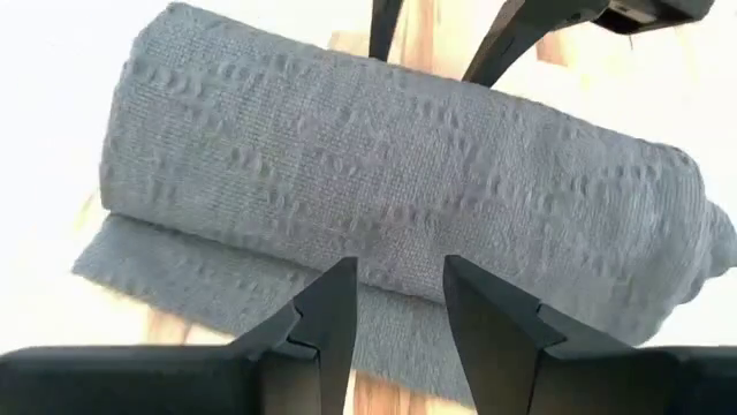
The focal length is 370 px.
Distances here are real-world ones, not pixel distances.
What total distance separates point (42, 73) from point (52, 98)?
0.054ft

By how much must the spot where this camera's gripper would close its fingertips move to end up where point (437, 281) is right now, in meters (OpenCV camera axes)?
(0.010, 0.002, 0.004)

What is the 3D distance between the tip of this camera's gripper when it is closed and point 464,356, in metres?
0.028

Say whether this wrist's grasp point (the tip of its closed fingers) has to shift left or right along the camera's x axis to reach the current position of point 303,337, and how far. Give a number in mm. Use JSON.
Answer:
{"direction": "left", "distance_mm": 21}

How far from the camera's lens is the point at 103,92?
0.182 meters

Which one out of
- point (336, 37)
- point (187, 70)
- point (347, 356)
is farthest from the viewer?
point (336, 37)

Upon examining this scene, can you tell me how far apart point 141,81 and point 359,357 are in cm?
12.4

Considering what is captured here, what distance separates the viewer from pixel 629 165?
0.106 meters

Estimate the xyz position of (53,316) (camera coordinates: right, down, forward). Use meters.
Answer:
(-0.123, 0.041, 0.143)

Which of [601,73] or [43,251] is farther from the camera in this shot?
[601,73]

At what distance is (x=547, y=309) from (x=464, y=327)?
2.3 centimetres

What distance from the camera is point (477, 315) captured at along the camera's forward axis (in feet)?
0.266

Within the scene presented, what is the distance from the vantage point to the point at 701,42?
0.279m

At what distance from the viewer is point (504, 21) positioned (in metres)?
0.156

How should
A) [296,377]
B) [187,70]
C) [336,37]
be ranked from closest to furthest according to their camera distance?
1. [296,377]
2. [187,70]
3. [336,37]

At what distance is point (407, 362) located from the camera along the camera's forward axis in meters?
0.148

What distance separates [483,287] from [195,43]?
0.112 metres

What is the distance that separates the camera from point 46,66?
18.2cm

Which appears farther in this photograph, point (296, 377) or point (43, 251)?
point (43, 251)

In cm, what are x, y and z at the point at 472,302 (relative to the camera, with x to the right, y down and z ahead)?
(2.3, 2.1, 8.4)

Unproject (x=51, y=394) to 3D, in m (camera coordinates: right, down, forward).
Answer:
(-0.031, 0.018, 0.035)

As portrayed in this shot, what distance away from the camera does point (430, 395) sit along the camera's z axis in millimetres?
153

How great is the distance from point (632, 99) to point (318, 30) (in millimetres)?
208

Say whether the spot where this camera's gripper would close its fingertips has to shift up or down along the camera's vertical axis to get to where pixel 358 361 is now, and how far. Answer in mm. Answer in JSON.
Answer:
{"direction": "down", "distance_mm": 41}

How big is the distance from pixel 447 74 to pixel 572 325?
0.189 meters

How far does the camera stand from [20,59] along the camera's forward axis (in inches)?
7.12
